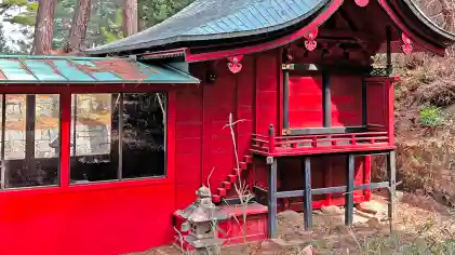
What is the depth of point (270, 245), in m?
6.914
